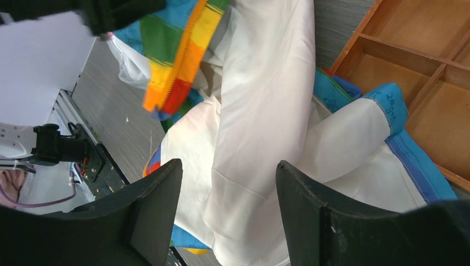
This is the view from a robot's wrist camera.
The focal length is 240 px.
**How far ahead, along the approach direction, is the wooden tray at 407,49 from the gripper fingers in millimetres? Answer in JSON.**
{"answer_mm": 132}

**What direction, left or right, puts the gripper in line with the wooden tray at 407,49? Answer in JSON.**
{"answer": "right"}

